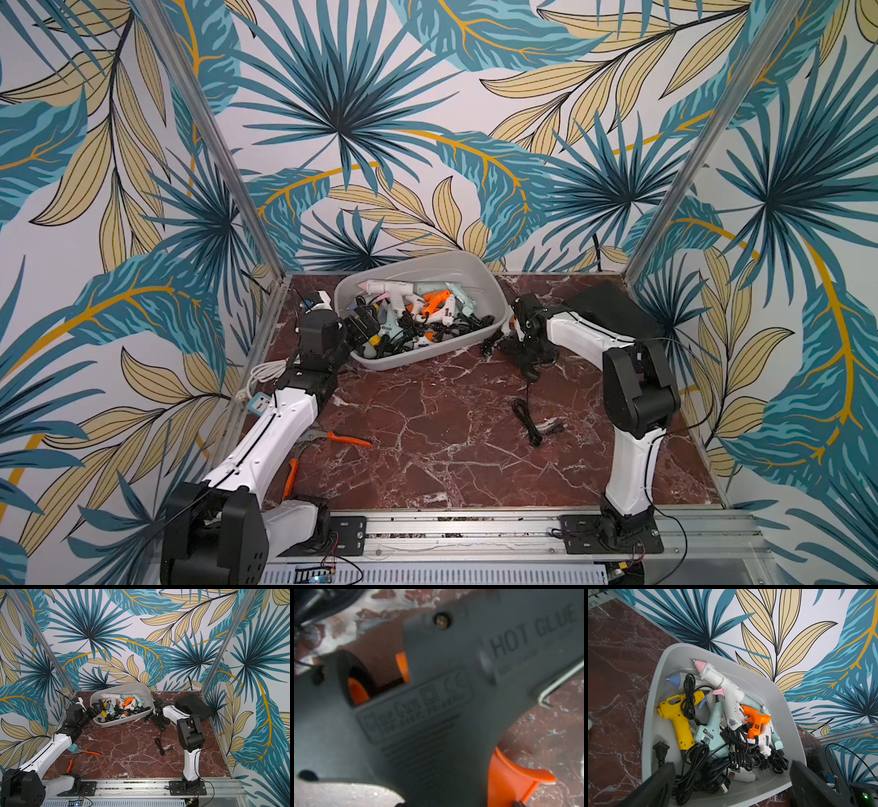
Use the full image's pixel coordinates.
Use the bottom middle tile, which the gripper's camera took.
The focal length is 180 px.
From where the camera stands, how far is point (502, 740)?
0.329ft

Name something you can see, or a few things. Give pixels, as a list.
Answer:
- orange trigger [509,784]

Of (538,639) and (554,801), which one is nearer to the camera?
(538,639)

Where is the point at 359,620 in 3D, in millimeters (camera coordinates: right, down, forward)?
(-36, -33, 92)

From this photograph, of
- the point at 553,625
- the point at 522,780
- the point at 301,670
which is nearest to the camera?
the point at 553,625

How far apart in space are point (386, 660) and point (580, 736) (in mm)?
116

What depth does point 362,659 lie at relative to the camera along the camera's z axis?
3.73 inches

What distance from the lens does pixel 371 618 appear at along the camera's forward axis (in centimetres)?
9.1

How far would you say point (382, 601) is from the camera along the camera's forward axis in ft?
0.294

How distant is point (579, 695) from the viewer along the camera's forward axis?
9.3 cm

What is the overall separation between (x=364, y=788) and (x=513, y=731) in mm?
93

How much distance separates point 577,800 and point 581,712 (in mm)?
57

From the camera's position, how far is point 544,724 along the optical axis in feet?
0.318

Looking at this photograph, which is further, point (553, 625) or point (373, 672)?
point (373, 672)

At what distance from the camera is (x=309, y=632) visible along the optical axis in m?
0.094

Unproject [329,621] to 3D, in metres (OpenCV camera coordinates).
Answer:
(-0.050, -0.033, 0.093)

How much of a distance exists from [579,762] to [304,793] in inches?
6.51

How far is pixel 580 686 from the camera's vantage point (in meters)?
0.092
